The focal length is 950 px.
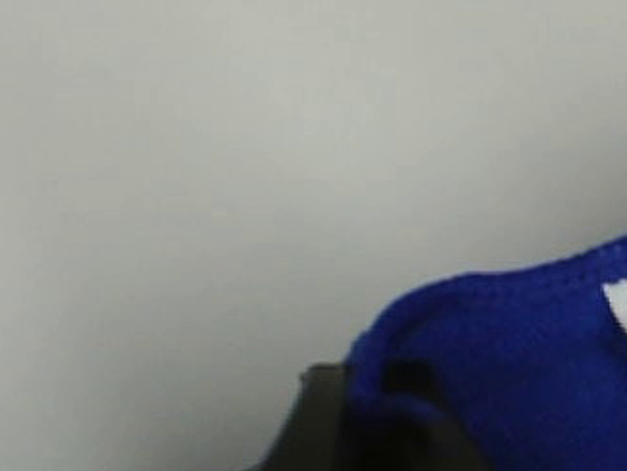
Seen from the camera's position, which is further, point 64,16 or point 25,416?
point 64,16

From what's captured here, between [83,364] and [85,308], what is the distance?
15 mm

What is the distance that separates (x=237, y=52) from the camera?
291 millimetres

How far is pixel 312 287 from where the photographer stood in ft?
0.82

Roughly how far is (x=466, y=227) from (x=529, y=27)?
8.2 cm

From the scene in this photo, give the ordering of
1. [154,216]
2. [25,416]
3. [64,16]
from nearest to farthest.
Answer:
[25,416] < [154,216] < [64,16]

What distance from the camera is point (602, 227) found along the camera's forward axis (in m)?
0.26

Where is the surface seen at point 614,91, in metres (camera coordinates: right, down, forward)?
(0.093, -0.045, 0.288)

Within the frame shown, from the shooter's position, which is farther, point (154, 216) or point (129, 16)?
point (129, 16)

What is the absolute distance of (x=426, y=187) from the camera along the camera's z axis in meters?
0.27

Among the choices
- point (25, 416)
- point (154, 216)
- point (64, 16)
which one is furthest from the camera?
point (64, 16)

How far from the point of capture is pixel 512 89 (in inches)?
11.31

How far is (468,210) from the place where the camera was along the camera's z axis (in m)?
0.26

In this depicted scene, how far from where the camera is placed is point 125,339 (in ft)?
0.79

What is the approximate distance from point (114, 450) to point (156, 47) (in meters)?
0.13

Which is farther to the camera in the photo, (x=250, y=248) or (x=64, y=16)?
(x=64, y=16)

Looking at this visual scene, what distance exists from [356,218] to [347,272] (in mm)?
17

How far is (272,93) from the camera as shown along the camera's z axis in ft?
0.93

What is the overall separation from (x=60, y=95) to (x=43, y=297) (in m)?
0.07

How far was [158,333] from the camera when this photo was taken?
0.791 feet

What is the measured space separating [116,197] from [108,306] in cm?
3.3

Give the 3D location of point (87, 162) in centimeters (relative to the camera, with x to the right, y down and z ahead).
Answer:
(-6.3, -2.1, 26.8)

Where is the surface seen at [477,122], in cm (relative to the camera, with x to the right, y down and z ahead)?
(4.9, -3.4, 28.0)
